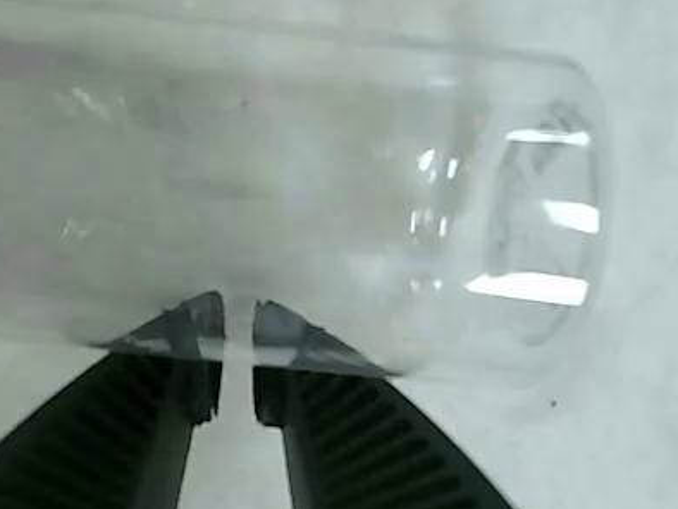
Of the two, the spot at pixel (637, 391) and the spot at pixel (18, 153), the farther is the spot at pixel (637, 391).
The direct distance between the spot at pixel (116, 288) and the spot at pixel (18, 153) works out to 2.6 centimeters.
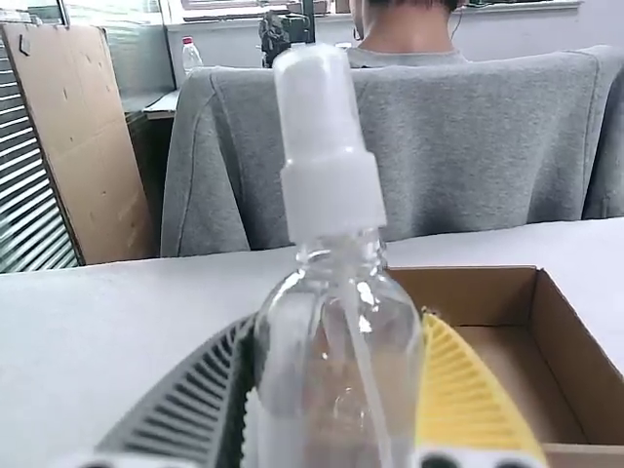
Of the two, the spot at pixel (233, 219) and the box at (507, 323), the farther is the spot at pixel (233, 219).
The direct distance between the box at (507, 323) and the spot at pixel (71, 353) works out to 34.9 centimeters.
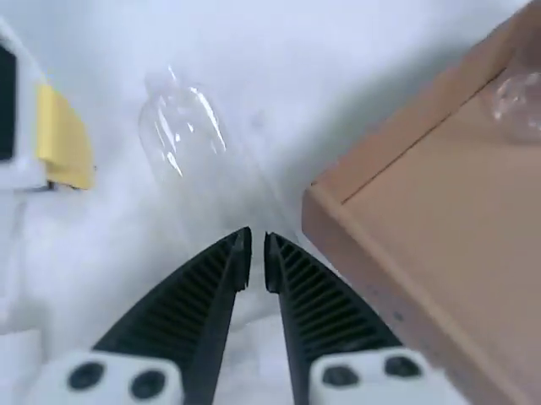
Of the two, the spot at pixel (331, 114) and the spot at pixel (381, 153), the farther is the spot at pixel (331, 114).
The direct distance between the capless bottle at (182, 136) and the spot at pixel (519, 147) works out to 17.4 centimeters.
